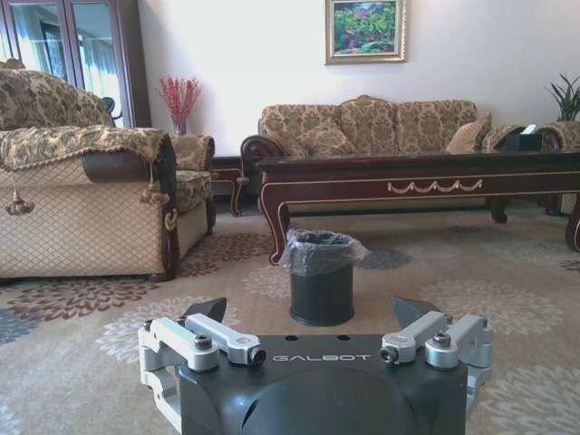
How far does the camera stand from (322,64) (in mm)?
3497

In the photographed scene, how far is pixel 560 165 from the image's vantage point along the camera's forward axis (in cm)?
165.3

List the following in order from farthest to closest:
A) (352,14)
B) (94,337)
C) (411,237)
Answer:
(352,14)
(411,237)
(94,337)

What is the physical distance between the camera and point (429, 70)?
3508mm

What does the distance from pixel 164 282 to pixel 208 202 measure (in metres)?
0.821

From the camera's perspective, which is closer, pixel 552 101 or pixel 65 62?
pixel 65 62

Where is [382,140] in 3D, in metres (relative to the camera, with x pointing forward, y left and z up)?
(3.316, -0.853, 0.759)

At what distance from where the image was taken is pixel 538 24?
3.419 metres

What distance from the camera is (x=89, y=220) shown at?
1.488 m

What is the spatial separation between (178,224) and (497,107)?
3.424 meters

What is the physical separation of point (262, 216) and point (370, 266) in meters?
1.418

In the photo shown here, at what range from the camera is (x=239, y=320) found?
1.209 metres

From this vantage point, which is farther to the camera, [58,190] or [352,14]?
[352,14]

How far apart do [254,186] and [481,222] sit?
1.764 meters

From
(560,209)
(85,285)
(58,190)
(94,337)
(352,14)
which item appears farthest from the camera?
(352,14)

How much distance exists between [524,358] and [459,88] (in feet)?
10.761

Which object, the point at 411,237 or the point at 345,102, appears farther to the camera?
the point at 345,102

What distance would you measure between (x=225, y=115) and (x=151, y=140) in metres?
2.374

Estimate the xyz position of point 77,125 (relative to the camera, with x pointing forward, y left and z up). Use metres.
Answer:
(1.774, 1.069, 0.486)

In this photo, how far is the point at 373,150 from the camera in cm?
305.7

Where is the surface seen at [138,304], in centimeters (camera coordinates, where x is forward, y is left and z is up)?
(136.0, 58.4, -31.2)

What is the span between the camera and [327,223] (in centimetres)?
263.8

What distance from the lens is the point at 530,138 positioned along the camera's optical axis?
5.920ft
